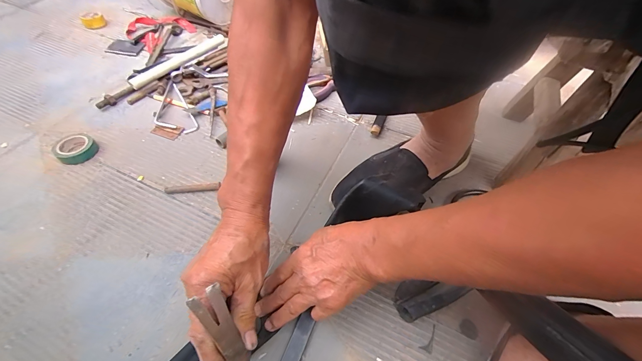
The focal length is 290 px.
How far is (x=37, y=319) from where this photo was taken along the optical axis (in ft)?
1.056

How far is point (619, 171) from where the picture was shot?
128 mm

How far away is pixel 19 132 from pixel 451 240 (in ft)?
2.187

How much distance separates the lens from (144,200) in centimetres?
42.7

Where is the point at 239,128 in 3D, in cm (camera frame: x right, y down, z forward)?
(-8.0, -5.1, 28.2)

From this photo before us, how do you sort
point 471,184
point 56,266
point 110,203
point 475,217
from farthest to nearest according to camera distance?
point 471,184
point 110,203
point 56,266
point 475,217

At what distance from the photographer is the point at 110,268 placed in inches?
14.26

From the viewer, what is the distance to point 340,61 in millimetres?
193

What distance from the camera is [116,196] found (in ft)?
1.393

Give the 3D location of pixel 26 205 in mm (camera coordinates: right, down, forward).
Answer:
(-415, 36, 404)

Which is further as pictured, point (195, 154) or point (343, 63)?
point (195, 154)

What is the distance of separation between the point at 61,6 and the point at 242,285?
3.031 feet

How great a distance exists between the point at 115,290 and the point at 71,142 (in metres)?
0.279

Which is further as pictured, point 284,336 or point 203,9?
point 203,9

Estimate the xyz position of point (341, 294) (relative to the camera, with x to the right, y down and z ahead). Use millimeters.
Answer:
(20, 111, 280)

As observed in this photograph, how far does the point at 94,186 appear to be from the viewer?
1.413 feet

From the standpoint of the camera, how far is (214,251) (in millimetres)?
257

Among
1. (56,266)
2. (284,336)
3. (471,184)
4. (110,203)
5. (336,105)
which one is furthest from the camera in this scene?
(336,105)

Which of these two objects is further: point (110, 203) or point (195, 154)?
point (195, 154)

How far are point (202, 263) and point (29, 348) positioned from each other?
233 millimetres

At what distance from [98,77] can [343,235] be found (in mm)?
641

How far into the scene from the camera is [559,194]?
14.5cm

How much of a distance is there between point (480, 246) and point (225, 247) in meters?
0.202
